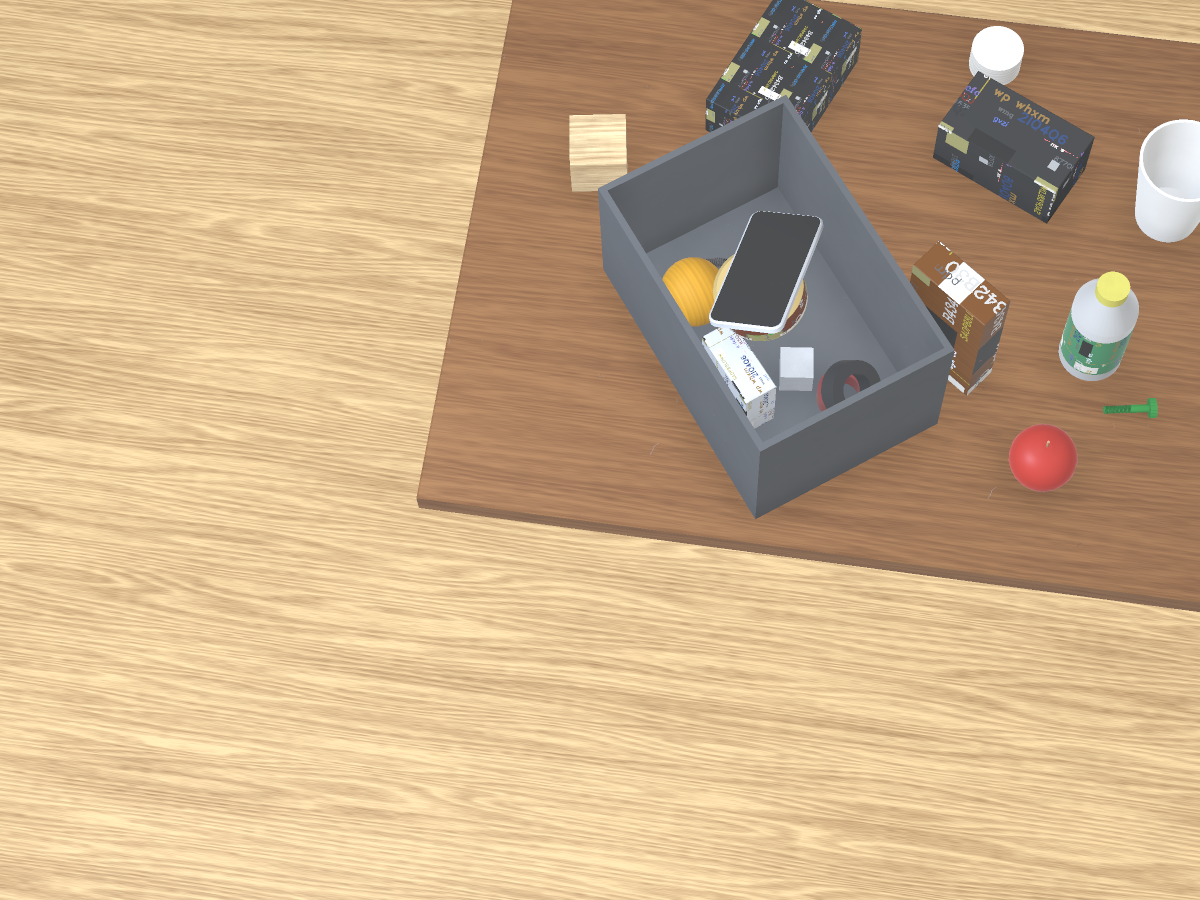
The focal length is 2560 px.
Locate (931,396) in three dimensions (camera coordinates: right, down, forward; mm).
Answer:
(306, -49, 2365)

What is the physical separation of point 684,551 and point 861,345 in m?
0.971

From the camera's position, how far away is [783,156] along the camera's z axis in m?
2.471

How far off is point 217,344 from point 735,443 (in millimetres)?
1379

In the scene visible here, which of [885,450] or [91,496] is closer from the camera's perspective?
[885,450]

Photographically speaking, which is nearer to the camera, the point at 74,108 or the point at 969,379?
the point at 969,379

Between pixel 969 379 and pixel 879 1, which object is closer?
pixel 969 379

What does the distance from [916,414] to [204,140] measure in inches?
62.63

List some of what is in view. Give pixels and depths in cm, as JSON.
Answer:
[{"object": "cap", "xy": [997, 54], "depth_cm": 255.9}]

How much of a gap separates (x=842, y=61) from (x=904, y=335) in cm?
31.9

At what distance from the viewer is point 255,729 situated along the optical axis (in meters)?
3.332

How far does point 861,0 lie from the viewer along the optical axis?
3.715 meters

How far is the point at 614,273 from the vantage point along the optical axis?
2476 millimetres

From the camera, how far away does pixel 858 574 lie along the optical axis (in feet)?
11.107

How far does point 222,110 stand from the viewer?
3.680 m

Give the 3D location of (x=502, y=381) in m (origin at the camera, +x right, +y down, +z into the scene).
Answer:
(-0.094, -0.066, 2.475)

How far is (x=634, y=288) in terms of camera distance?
7.946 ft

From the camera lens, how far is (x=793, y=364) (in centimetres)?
243.5
